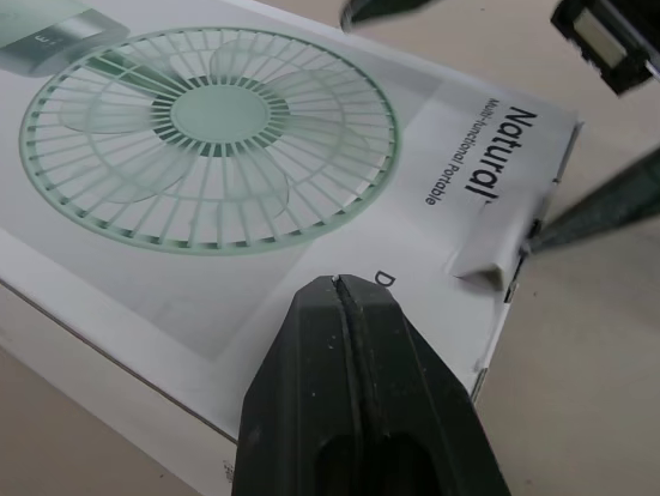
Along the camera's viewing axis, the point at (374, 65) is 173mm out.
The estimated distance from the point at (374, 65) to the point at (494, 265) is 95mm.
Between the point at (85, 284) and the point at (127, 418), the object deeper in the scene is the point at (127, 418).
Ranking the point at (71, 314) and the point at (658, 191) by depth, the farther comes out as the point at (658, 191).
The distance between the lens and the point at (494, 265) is 114mm.
